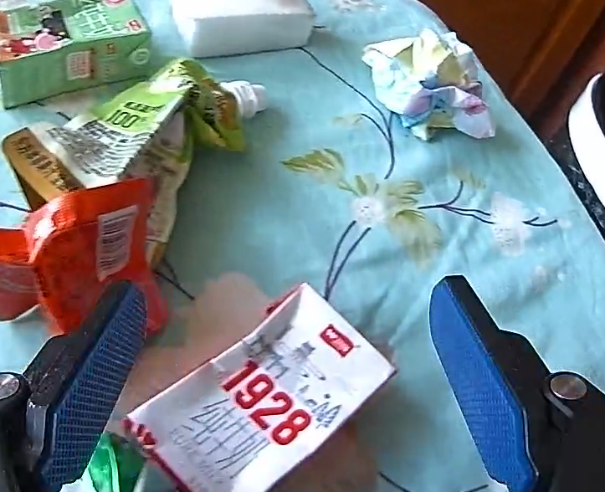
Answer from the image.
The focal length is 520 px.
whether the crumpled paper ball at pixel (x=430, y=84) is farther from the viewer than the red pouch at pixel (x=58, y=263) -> yes
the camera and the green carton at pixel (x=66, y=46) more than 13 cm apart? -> yes
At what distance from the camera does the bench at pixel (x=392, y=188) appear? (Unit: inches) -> 10.5 in
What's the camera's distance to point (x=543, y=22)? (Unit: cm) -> 83.7 cm
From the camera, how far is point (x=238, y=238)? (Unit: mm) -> 226 mm
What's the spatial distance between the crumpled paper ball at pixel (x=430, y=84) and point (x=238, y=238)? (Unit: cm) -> 13.0 cm
